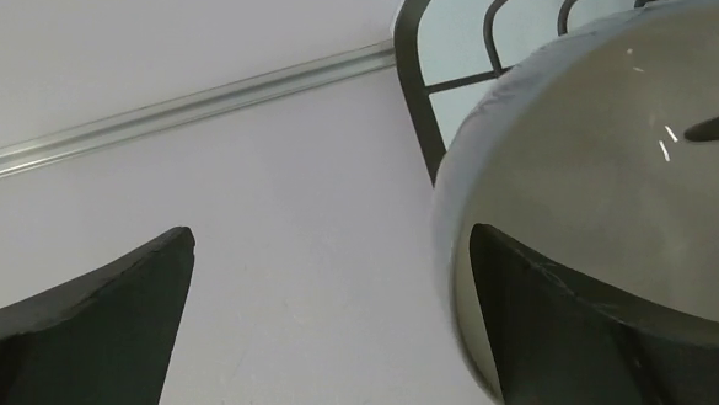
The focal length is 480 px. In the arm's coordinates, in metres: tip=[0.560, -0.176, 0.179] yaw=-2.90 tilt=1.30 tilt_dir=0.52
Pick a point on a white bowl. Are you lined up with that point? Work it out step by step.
White bowl: at (591, 181)
Where the gripper would land if lowered vertically: (606, 151)
Gap right in the image ≈ 0.007 m, after correcting for the viewing angle (in raw pixels, the point is left of the landing spot)
Gap up in the image ≈ -0.006 m
Image right, in the arm's axes = (cos(yaw), sin(yaw)) = (cos(-2.90), sin(-2.90)) = (-0.971, -0.239)
Image up, in the arm's axes = (-sin(yaw), cos(yaw)) = (0.239, -0.971)
Move = gap right · image right + gap up · image up = 0.007 · (-0.971, -0.239) + (-0.006) · (0.239, -0.971) = (-0.008, 0.004) m
New position = tip + move = (0.560, -0.176) + (-0.008, 0.004) = (0.552, -0.172) m
Length of the move = √((-0.008)² + 0.004²) = 0.009 m
Lined up (within 0.02 m)? 0.009 < 0.02, so yes
